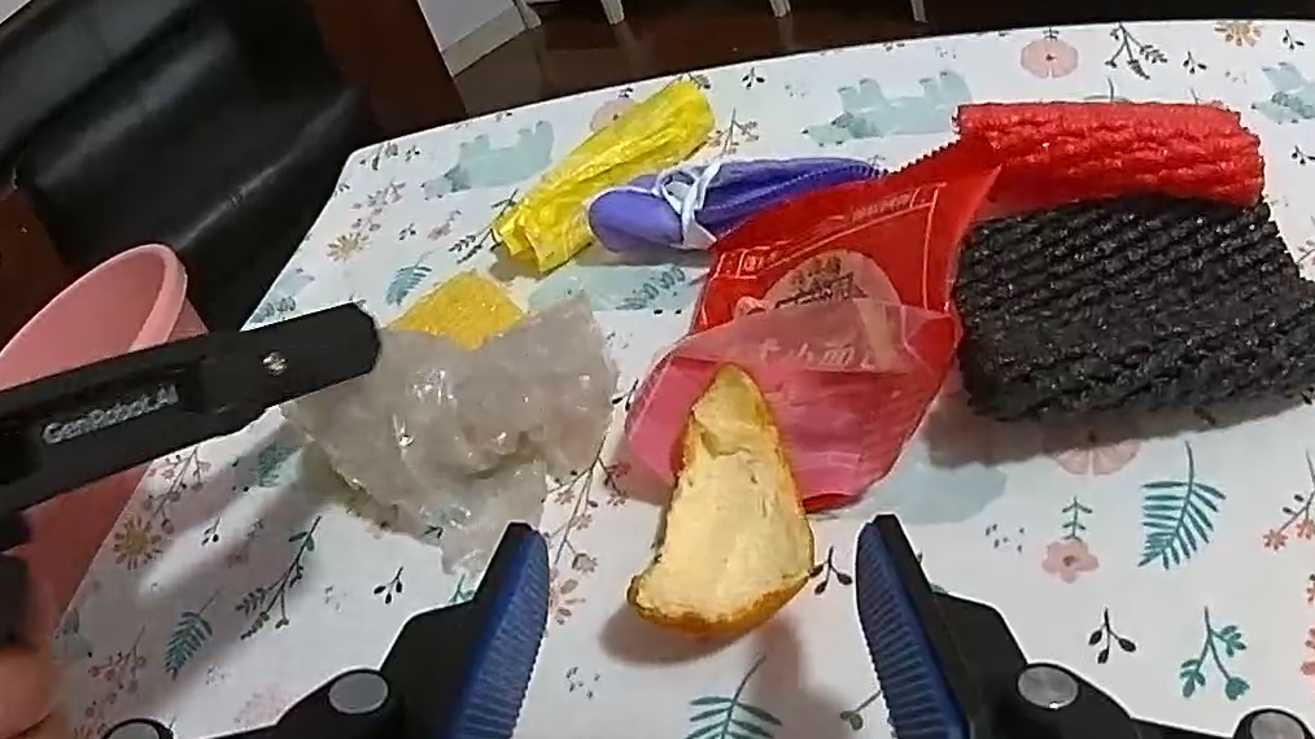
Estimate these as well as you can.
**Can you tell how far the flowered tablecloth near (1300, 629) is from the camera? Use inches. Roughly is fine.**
5 in.

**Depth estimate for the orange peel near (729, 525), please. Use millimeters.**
170 mm.

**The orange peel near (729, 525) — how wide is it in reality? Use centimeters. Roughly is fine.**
3 cm.

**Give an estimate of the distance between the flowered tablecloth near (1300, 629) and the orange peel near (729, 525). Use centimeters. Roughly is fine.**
13 cm.

